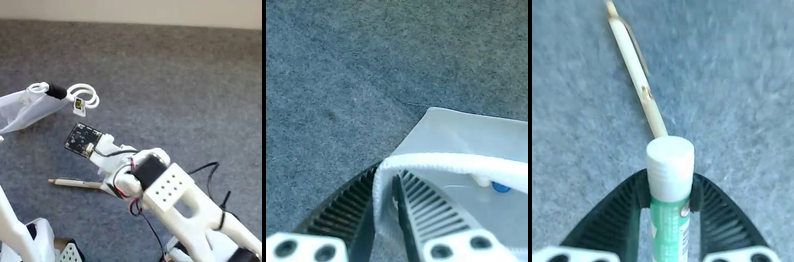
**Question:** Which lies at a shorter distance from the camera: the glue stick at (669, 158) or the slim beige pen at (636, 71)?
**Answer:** The glue stick.

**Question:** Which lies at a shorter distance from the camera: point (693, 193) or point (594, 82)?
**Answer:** Point (693, 193).

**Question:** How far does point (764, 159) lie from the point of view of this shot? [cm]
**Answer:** About 20.4 centimeters.

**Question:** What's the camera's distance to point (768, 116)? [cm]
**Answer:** About 20.1 centimeters.

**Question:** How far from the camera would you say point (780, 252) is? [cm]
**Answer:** About 21.1 centimeters.

